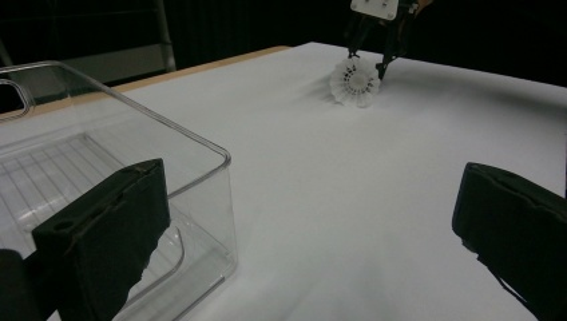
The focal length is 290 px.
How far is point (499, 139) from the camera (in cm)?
32.0
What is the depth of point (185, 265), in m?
0.13
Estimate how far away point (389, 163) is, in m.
0.27
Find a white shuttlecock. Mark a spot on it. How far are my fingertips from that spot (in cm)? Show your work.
Where the fingertips would meet: at (308, 179), depth ≈ 11.4 cm
White shuttlecock: at (355, 80), depth ≈ 39.4 cm
Forward = object depth − fingertip depth = 39.4 − 11.4 = 28.0 cm
Right of the fingertips ≈ 8.7 cm
Down from the fingertips ≈ -11.6 cm
Total distance = √(forward² + right² + down²) = √(28.0² + 8.7² + (-11.6)²) = 31.5 cm
